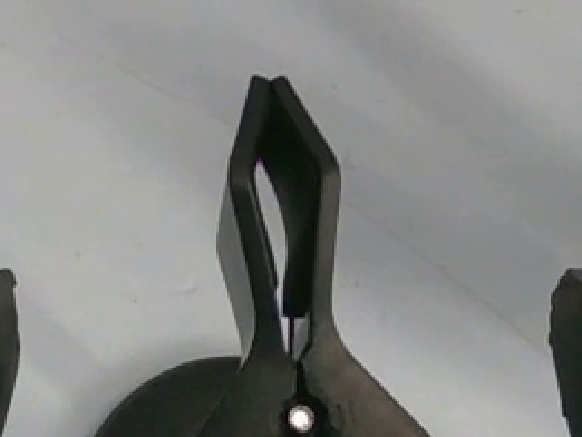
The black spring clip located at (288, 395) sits 13.3cm from the camera.
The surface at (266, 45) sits 40.2cm from the camera.
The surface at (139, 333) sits 35.8cm from the camera.
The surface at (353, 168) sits 38.8cm from the camera.
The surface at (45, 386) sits 34.9cm from the camera.
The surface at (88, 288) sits 36.2cm from the camera.
